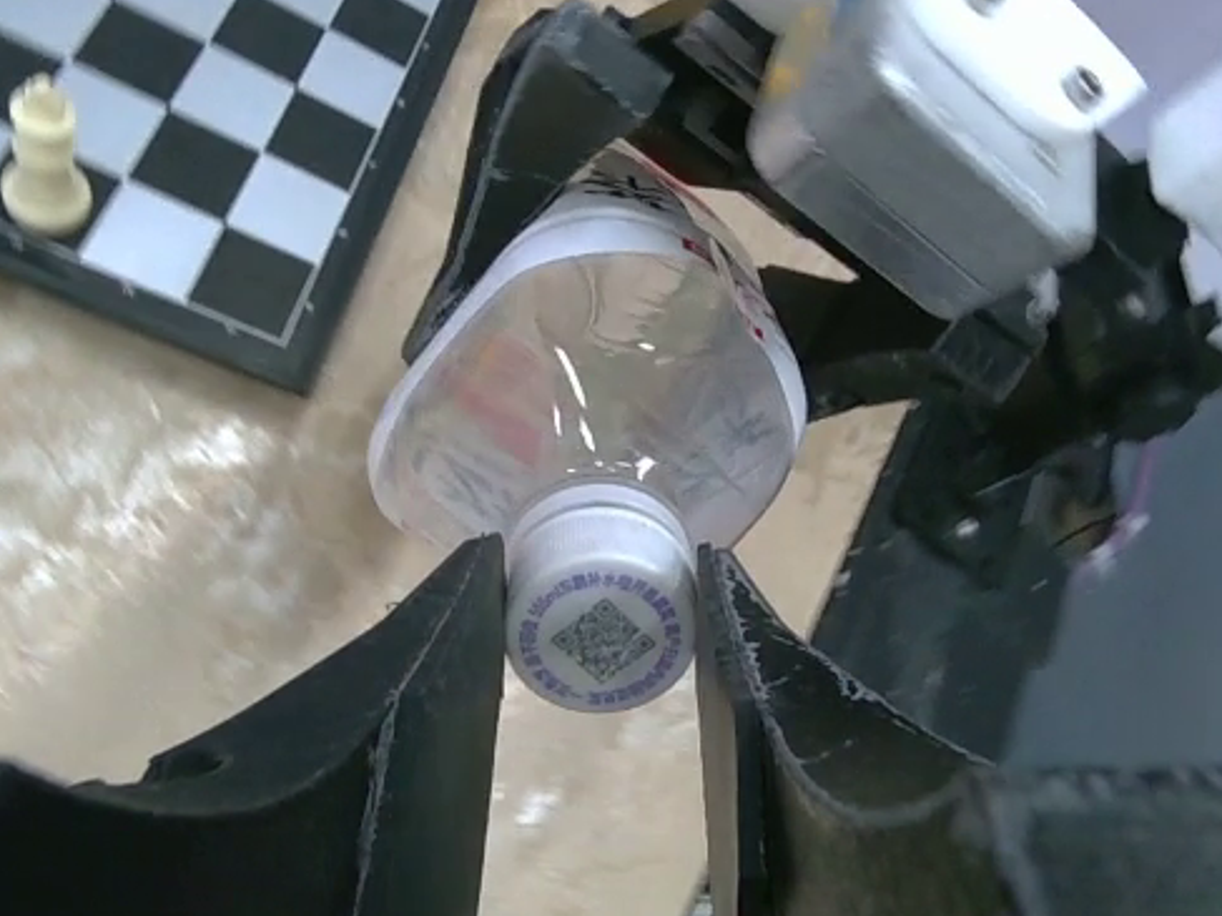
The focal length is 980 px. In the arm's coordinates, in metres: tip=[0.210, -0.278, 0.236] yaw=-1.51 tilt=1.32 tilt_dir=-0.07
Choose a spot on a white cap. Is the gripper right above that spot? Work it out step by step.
White cap: at (598, 553)
Spot straight below the gripper: (596, 558)
Gap right in the image: about -0.003 m
Gap up in the image: about -0.002 m
Image right, in the arm's axes = (cos(yaw), sin(yaw)) = (cos(-1.51), sin(-1.51)) = (0.061, -0.998)
Image up, in the arm's axes = (-sin(yaw), cos(yaw)) = (0.998, 0.061)
Move = gap right * image right + gap up * image up = -0.003 * (0.061, -0.998) + (-0.002) * (0.998, 0.061) = (-0.002, 0.003) m
New position = tip + move = (0.210, -0.278) + (-0.002, 0.003) = (0.208, -0.275) m
Length of the move = sqrt((-0.002)^2 + 0.003^2) = 0.004 m
Lined up (within 0.02 m)? 0.004 < 0.02, so yes
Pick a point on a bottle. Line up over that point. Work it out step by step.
Bottle: at (603, 412)
Spot straight below the gripper: (596, 558)
Gap right in the image: about 0.008 m
Gap up in the image: about 0.032 m
Image right, in the arm's axes = (cos(yaw), sin(yaw)) = (cos(-1.51), sin(-1.51)) = (0.061, -0.998)
Image up, in the arm's axes = (-sin(yaw), cos(yaw)) = (0.998, 0.061)
Move = gap right * image right + gap up * image up = 0.008 * (0.061, -0.998) + 0.032 * (0.998, 0.061) = (0.032, -0.006) m
New position = tip + move = (0.210, -0.278) + (0.032, -0.006) = (0.242, -0.284) m
Length of the move = sqrt(0.032^2 + (-0.006)^2) = 0.033 m
Already lined up (within 0.02 m)? 0.033 >= 0.02, so no
